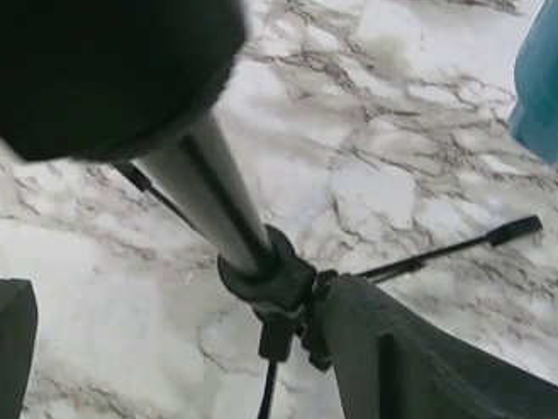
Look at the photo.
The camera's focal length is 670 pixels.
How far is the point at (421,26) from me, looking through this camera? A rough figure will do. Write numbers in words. three hundred fifty-six millimetres
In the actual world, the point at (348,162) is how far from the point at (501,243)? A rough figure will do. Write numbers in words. eighty-one millimetres
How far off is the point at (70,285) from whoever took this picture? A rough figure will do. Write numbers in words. three hundred forty-four millimetres
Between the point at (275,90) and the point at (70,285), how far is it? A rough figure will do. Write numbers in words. one hundred fifty-one millimetres
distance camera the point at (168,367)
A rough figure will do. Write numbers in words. three hundred twenty-one millimetres
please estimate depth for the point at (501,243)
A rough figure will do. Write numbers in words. three hundred eleven millimetres
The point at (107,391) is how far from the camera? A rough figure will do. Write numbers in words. three hundred twenty-two millimetres
